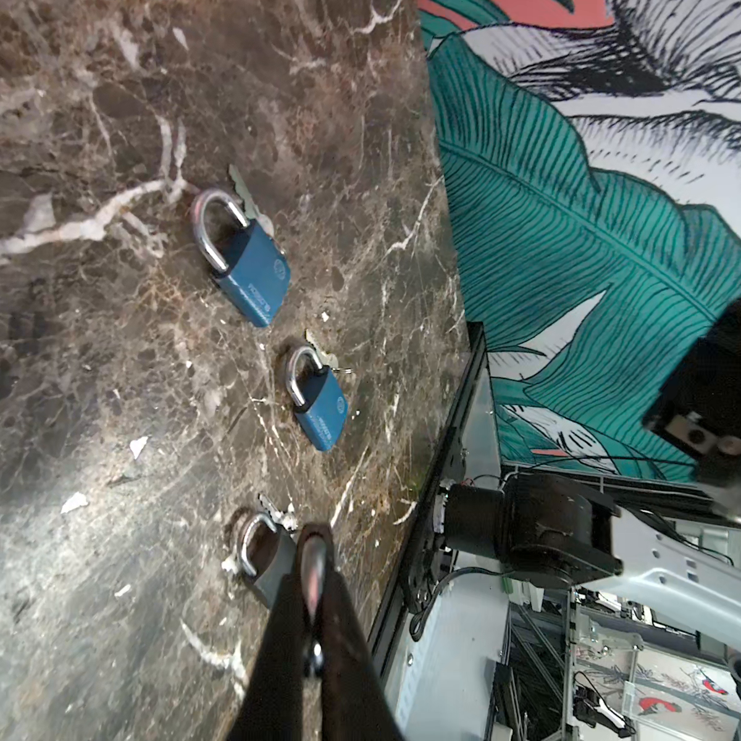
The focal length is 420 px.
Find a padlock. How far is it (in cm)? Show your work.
Location: (249, 268)
Edge pixels: (194, 200), (280, 305)
Span in pixels = sqrt((280 - 194)^2 + (305 - 200)^2) = 136 px
Physical span ≈ 6.1 cm
Depth = focal length * physical span / span in pixels = 420 * 6.1 / 136 = 18.8 cm
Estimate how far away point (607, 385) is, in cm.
60.9
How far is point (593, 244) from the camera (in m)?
0.524
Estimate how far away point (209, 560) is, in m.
0.194
